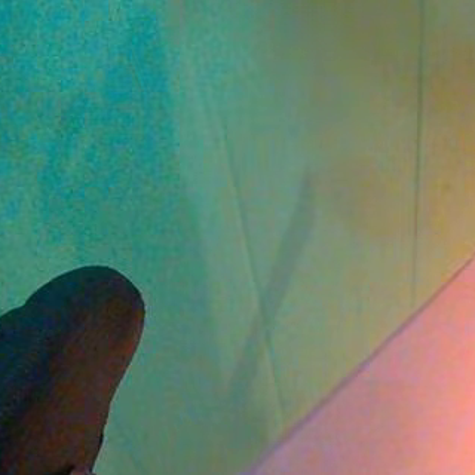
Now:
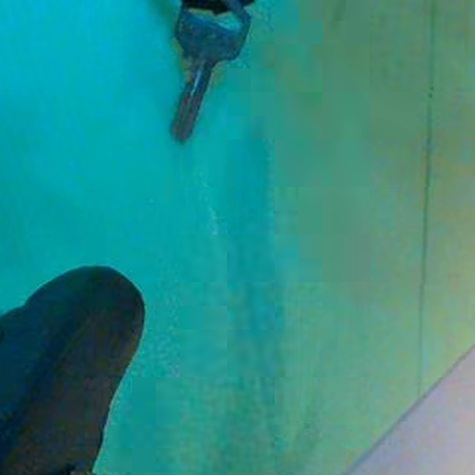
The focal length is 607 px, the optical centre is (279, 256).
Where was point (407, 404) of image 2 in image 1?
[400, 316]
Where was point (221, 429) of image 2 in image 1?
[216, 329]
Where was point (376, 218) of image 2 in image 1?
[366, 124]
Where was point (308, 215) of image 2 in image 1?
[296, 116]
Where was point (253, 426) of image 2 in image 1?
[247, 328]
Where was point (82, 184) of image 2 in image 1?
[65, 70]
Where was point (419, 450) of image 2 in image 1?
[412, 363]
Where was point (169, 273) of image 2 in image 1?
[158, 168]
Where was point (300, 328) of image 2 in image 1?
[291, 232]
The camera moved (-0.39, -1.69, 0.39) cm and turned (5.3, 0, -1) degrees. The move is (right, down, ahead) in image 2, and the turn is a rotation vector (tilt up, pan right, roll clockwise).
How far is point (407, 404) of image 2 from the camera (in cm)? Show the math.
Match in image 1: (400, 316)
Lens distortion: small
Without the rotation = (400, 316) rotated by (-5.3, 0, 1) degrees = (400, 376)
Disparity in y = 376 − 404 = -28 px
Pixels from centre = 376 − 256 = 120 px
Depth = (focal length × move down − pixels from centre × move ahead) / disparity = (607 × (-1.69) − 120 × 0.39) / (-28) = (-1025.83 − 46.8) / (-28) = -1072.63 / (-28) = 38.3 cm
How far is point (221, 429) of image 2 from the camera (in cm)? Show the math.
Match in image 1: (216, 329)
Lens distortion: small
Without the rotation = (216, 329) rotated by (-5.3, 0, 1) degrees = (213, 386)
Disparity in y = 386 − 429 = -43 px
Pixels from centre = 386 − 256 = 130 px
Depth = (focal length × move down − pixels from centre × move ahead) / disparity = (607 × (-1.69) − 130 × 0.39) / (-43) = (-1025.83 − 50.7) / (-43) = -1076.53 / (-43) = 25.0 cm
